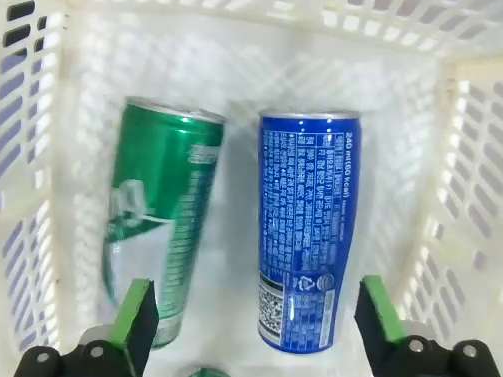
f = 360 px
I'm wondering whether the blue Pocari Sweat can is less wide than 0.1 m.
yes

